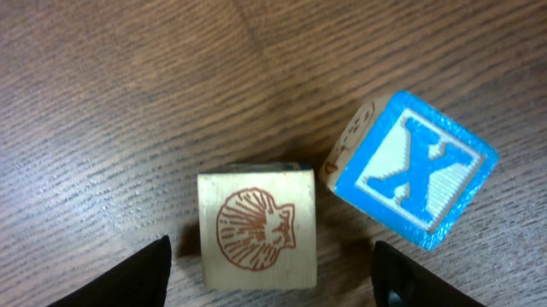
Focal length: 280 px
What's the distance to the surface at (507,115) from the camera position? No need to be exact.
9 cm.
Less than 20 cm from the camera: is that where the surface at (340,289) is? (Y/N)
Y.
In this picture, how far from the camera is the surface at (532,50)? No need to be exact.
9 cm.
